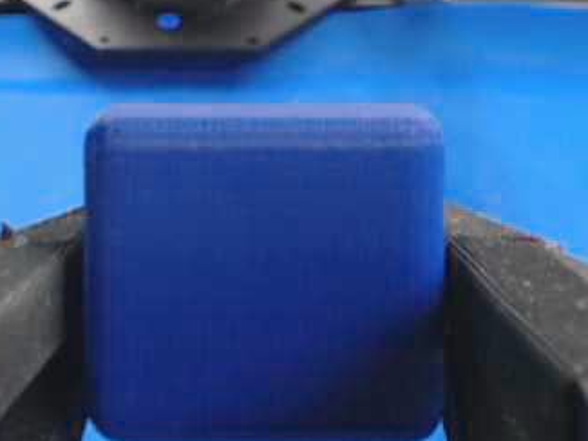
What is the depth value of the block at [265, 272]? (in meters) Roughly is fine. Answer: Roughly 0.13 m.
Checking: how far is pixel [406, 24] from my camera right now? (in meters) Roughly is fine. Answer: 0.64 m.
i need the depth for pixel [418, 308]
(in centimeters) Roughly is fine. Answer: Depth: 13 cm.
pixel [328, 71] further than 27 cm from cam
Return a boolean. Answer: True
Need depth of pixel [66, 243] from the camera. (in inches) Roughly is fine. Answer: Roughly 5 in.
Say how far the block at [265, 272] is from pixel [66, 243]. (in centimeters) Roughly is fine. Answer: Around 3 cm.
